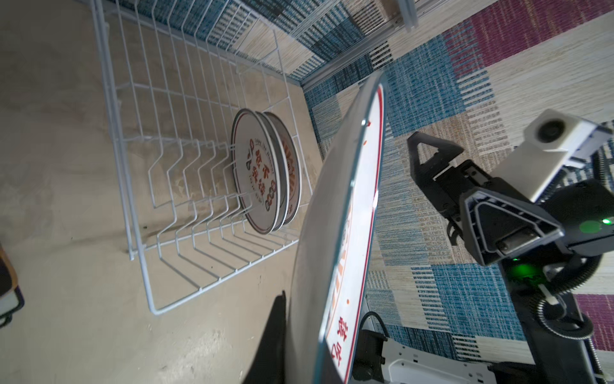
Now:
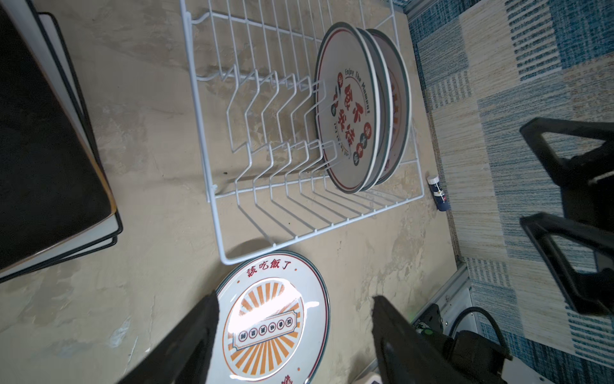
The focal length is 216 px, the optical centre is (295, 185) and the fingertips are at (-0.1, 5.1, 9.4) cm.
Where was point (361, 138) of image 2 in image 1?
[270, 191]
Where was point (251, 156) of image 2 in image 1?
[176, 211]
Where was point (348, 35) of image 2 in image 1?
[252, 117]
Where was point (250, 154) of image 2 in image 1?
[175, 209]
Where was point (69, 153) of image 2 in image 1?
out of view
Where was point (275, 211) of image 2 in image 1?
[197, 257]
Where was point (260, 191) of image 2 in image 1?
[183, 241]
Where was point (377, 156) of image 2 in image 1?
[281, 206]
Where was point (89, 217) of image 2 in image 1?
out of view
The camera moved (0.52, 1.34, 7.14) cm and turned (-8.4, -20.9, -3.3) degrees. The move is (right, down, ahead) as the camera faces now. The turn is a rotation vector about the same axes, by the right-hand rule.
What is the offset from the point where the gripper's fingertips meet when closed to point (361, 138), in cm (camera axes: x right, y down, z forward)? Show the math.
In image 1: (270, 191)
Lens distortion: small, but non-square pixels can throw off triangulation
Depth ≈ 27.4 cm
Right of the camera ≈ 8.5 cm
Down from the camera ≈ -5.6 cm
Offset = (right, down, depth) - fingertips = (8.5, -5.6, 27.4) - (-0.1, 5.1, 9.4) = (8.6, -10.7, 18.0) cm
Between the fingers? no
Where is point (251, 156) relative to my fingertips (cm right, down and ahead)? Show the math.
In image 1: (176, 211)
Lens distortion: small, but non-square pixels can throw off triangulation
Depth ≈ 31.5 cm
Right of the camera ≈ -6.3 cm
Down from the camera ≈ -4.0 cm
Offset = (right, down, depth) - fingertips = (-6.3, -4.0, 31.5) - (-0.1, 5.1, 9.4) = (-6.2, -9.1, 22.1) cm
Between the fingers? no
